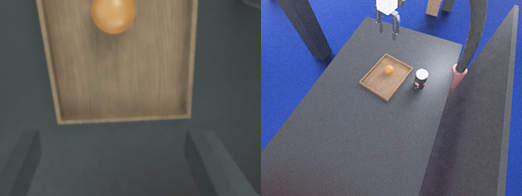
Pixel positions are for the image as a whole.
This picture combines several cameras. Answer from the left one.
Depth to the tray at (127, 59), please. Report lengths in metres. Format: JSON -> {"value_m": 0.414}
Looking at this photo, what's the depth of the ball at (113, 10) (metres)? Format: JSON -> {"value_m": 0.330}
Which has the larger depth value, the point at (186, 194) or the point at (13, 55)? Format: JSON -> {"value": "point at (186, 194)"}
From where the camera sits, does the point at (75, 134) lie nearer than the point at (228, 25)? Format: JSON -> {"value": false}
Between the ball at (113, 10) and the point at (228, 25), what's the distance (metres)? Format: JSON -> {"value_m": 0.175}
does the camera sit more than 0.2 m from the point at (185, 57)
Format: JSON -> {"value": true}
Camera-to-point at (2, 67) range (metres)? Format: JSON -> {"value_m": 0.415}
How far away from the viewer does the point at (3, 51) sit (metres)? Format: JSON -> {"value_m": 0.405}
